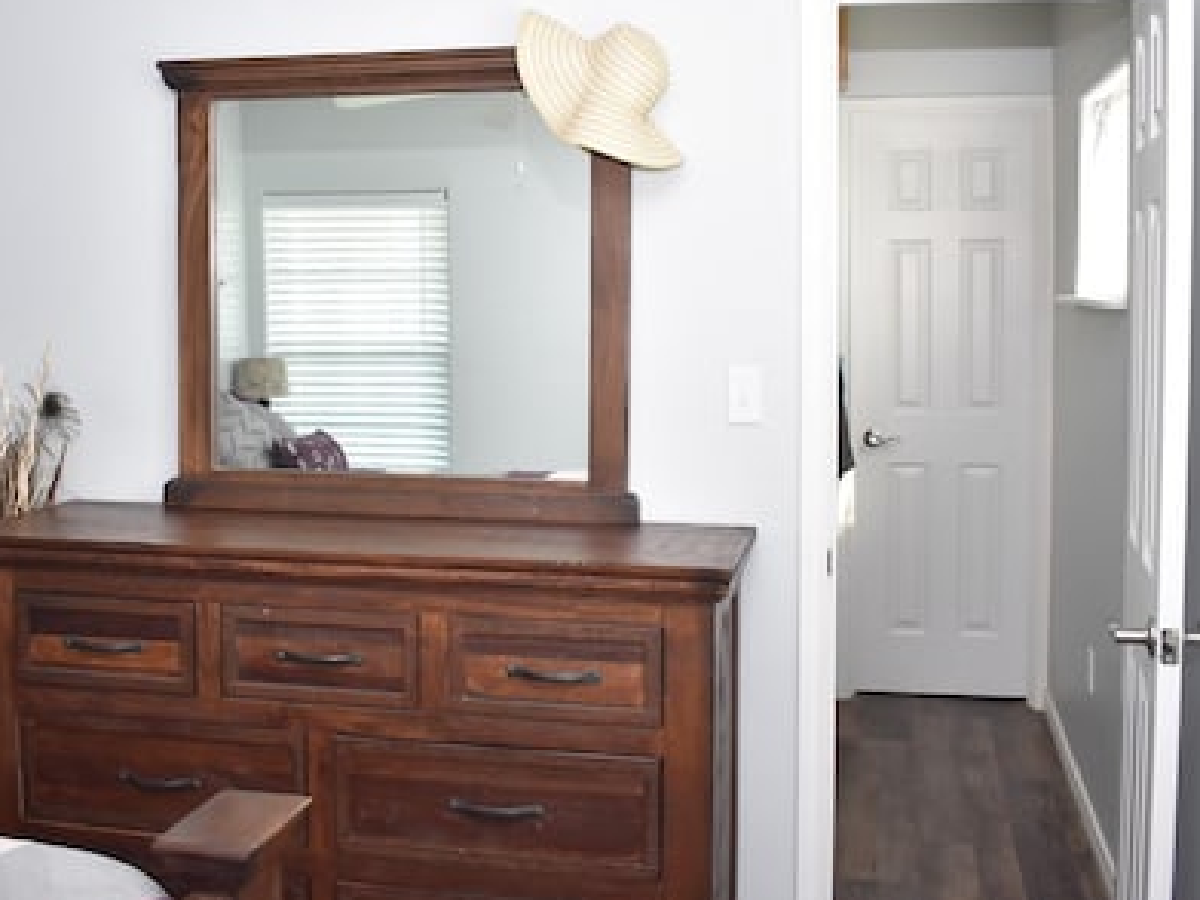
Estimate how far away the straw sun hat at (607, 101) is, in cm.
276.6
